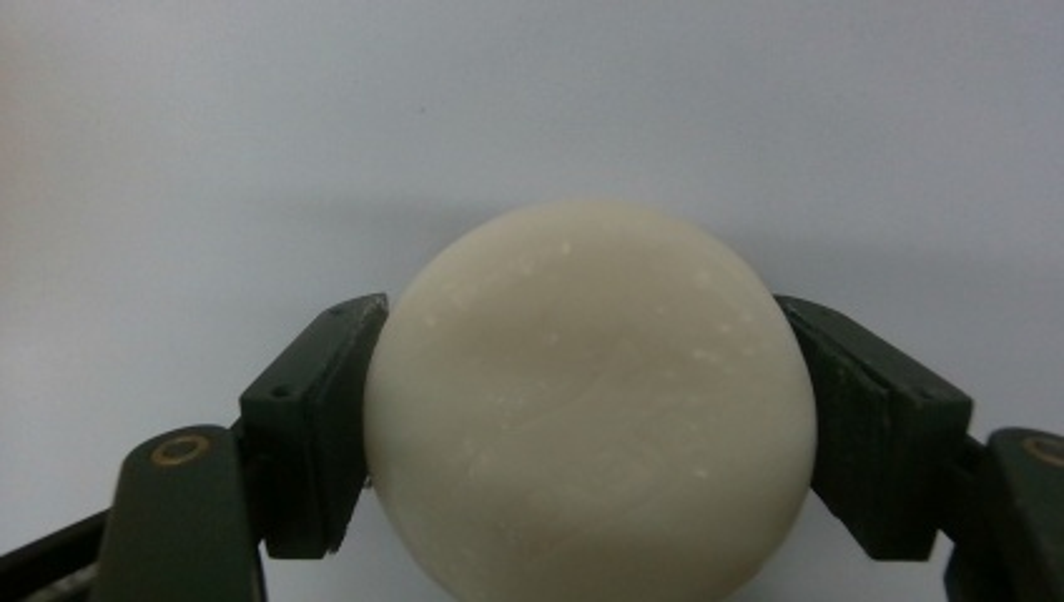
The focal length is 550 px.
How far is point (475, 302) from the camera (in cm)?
7.3
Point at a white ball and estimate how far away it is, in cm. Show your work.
Position in the image: (593, 410)
Endpoints: (367, 401), (811, 401)
Size in the image = 811 - 367 = 444 px
True size ≈ 6.3 cm
Depth = focal length × true size / size in the image = 550 × 6.3 / 444 = 7.8 cm
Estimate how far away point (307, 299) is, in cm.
11.1
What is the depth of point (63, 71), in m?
0.109
